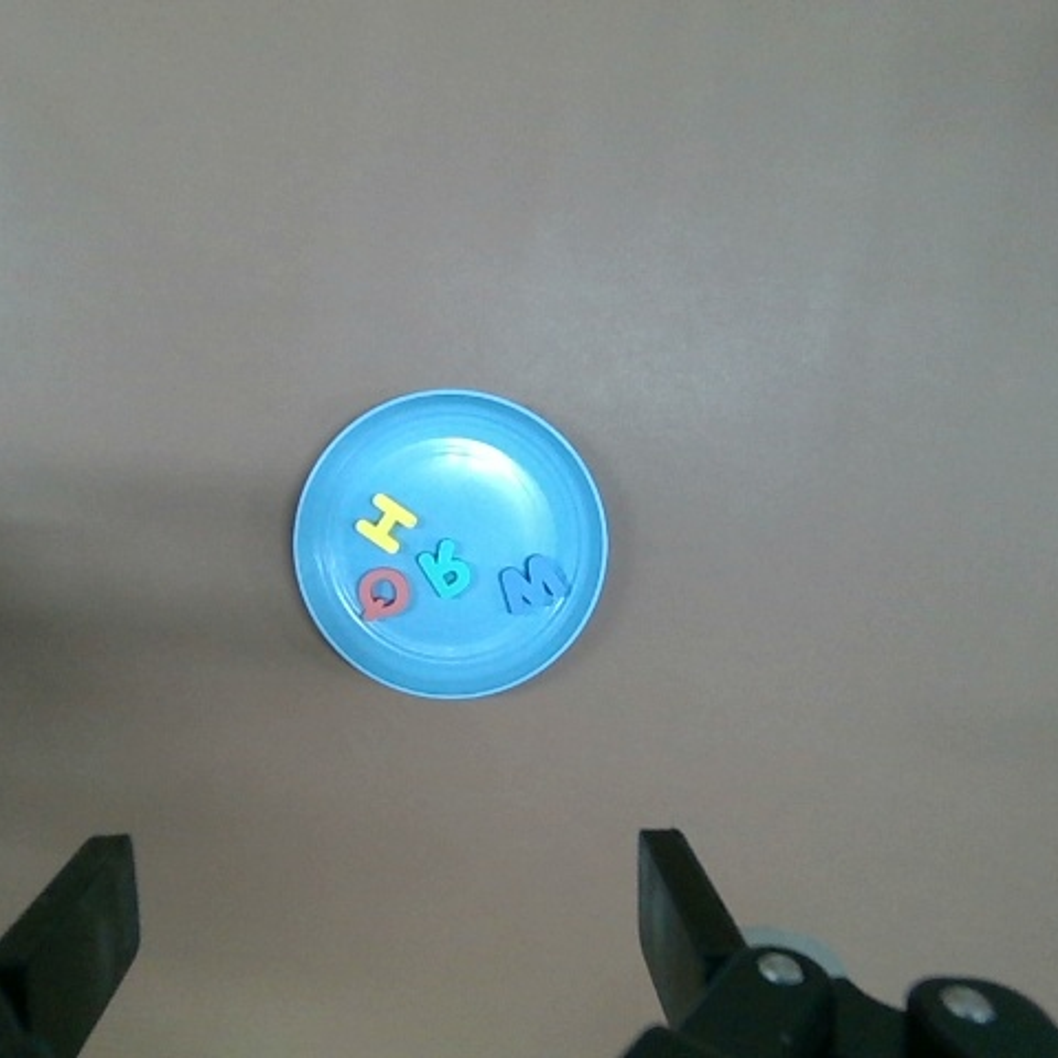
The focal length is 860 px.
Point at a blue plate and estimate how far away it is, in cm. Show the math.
Location: (466, 653)
Edge pixels: (292, 544), (607, 544)
Apparent span = 607 - 292 = 315 px
Physical span: about 20.0 cm
Depth = focal length * physical span / apparent span = 860 * 20.0 / 315 = 54.6 cm
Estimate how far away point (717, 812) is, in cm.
58.4
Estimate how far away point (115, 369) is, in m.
0.551
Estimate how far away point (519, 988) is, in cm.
60.6
